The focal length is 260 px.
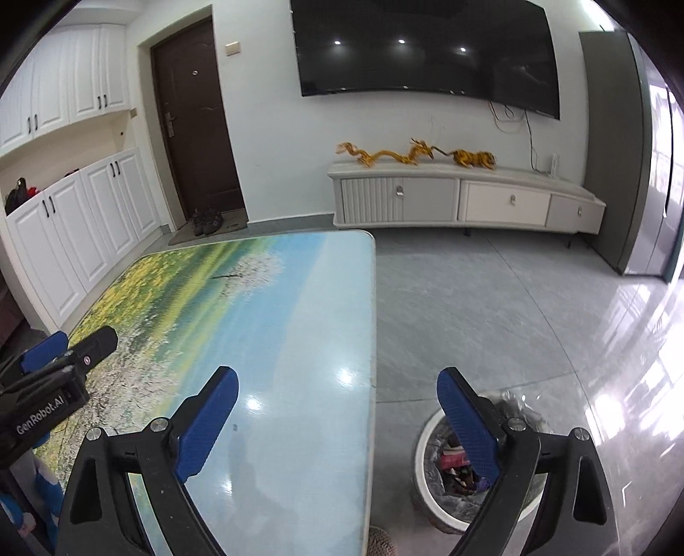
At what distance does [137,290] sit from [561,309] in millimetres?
1439

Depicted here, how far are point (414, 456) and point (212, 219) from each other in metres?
2.03

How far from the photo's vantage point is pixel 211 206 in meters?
2.15

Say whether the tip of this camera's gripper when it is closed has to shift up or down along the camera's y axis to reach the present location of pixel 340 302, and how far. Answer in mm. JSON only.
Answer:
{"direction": "up", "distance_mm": 31}

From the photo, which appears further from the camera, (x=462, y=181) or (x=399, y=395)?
(x=462, y=181)

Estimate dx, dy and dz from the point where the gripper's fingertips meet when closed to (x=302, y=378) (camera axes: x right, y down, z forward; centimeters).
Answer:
(-3.4, 3.7, 10.4)

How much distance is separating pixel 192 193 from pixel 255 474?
8.478 feet

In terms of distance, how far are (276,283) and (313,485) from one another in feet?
0.87

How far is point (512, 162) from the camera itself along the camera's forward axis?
1194 mm

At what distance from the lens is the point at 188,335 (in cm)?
29.3

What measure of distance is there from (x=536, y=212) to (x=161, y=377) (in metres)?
1.67

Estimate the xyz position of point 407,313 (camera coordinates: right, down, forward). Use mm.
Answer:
(255, 55, 944)

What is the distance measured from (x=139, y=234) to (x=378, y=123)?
2.06 metres

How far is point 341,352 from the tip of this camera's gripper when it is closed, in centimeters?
12.5

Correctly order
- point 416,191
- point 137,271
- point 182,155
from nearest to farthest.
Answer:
point 137,271
point 416,191
point 182,155

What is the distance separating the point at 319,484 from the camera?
155 mm

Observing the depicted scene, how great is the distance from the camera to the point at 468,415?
0.261 ft

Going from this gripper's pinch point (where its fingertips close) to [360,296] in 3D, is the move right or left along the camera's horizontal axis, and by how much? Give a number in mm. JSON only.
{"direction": "right", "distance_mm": 26}

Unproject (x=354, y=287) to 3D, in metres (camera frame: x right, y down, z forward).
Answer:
(0.021, -0.013, 0.330)

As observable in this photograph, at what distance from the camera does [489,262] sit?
1.15 meters

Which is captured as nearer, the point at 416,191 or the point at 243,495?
the point at 243,495

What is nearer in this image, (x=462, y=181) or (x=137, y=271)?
(x=137, y=271)

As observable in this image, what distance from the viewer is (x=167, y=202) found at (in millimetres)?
1914

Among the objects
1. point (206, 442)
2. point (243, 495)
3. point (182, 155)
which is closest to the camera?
point (206, 442)

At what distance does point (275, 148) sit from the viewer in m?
1.30

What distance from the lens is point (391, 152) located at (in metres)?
1.20

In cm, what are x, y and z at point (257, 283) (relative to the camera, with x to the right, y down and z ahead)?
(-11.4, -2.1, 36.3)
